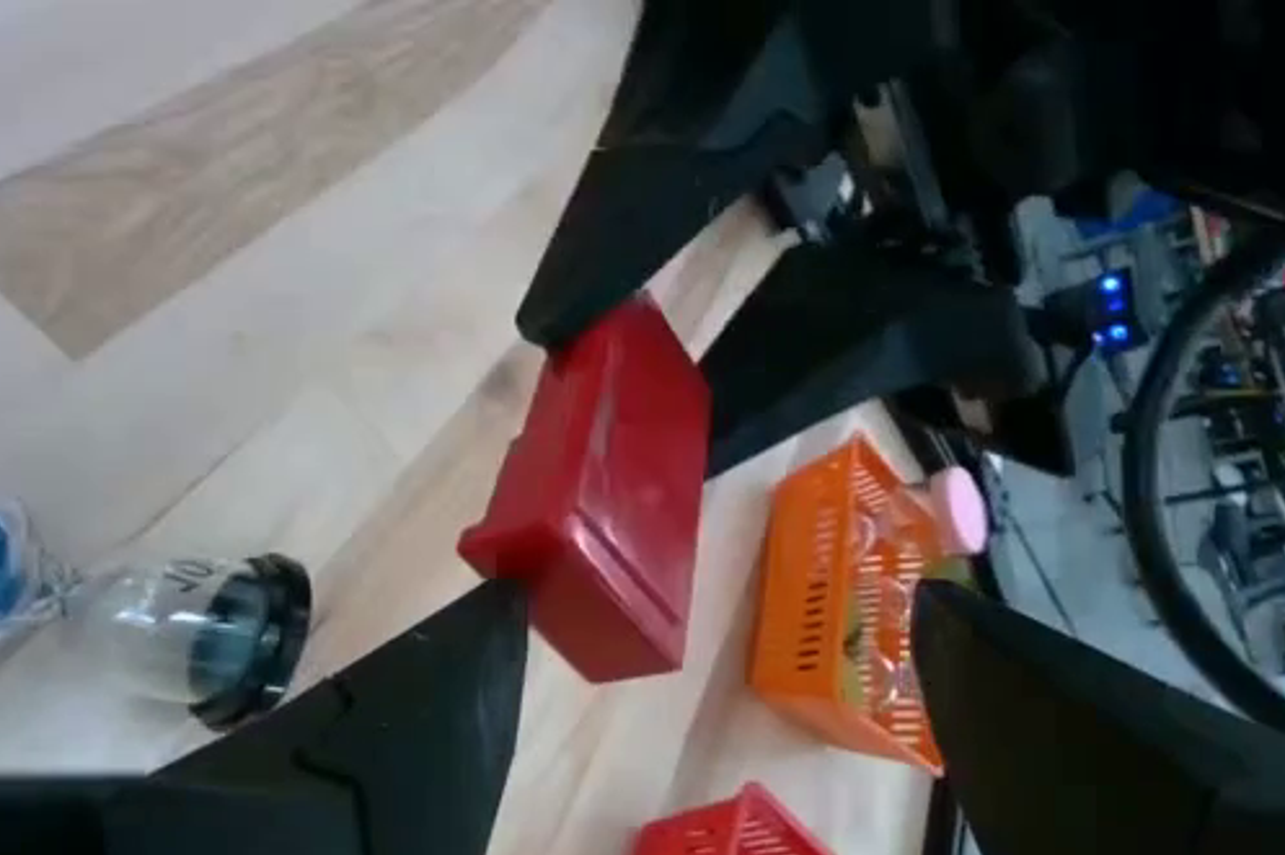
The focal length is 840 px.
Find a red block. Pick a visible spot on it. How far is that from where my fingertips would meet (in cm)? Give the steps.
Where the fingertips would meet: at (723, 609), depth ≈ 10.9 cm
Red block: at (585, 530), depth ≈ 10.5 cm
Forward = object depth - fingertip depth = 10.5 - 10.9 = -0.4 cm
Right of the fingertips ≈ -1.8 cm
Down from the fingertips ≈ -1.0 cm
Distance = √(forward² + right² + down²) = √((-0.4)² + (-1.8)² + (-1.0)²) = 2.1 cm
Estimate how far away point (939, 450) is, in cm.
62.6
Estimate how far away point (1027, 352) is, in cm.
16.1
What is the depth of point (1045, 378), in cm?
16.8
